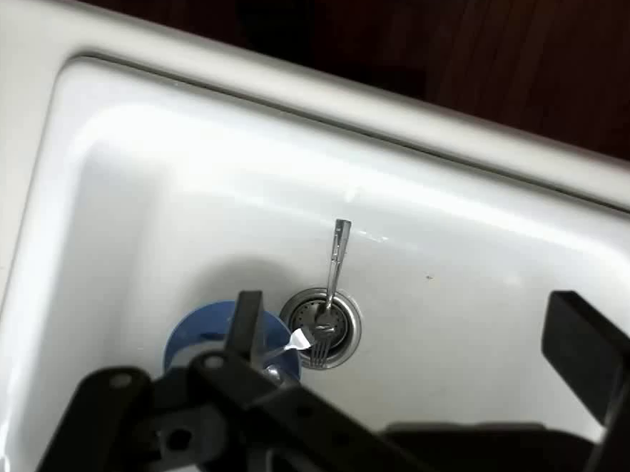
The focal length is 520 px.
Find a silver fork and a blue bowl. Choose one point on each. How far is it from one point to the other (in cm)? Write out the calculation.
Silver fork: at (323, 331), depth ≈ 71.1 cm
Blue bowl: at (203, 327), depth ≈ 66.5 cm
Gap across the image ≈ 15.4 cm
Depth gap = 71.1 - 66.5 = 4.6 cm
Straight-line distance = sqrt(gap across the image^2 + depth gap^2) = sqrt(15.4^2 + 4.6^2) = 16.1 cm
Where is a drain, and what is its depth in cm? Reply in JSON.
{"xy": [298, 313], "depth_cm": 70.8}
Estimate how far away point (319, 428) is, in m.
0.087
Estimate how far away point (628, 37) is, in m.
1.381
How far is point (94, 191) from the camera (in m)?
0.543
